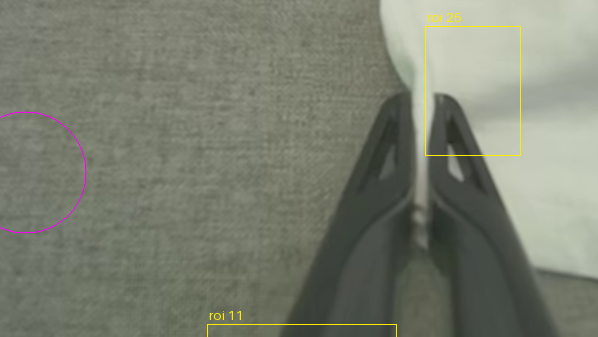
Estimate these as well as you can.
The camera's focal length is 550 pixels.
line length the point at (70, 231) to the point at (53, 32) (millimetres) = 42
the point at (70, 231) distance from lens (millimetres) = 107
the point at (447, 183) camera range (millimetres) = 80
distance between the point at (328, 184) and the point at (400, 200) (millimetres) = 28
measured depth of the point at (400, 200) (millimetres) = 77
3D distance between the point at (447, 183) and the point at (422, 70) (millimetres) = 28
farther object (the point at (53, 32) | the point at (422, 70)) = point at (53, 32)
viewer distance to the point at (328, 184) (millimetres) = 104
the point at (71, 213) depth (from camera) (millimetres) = 107
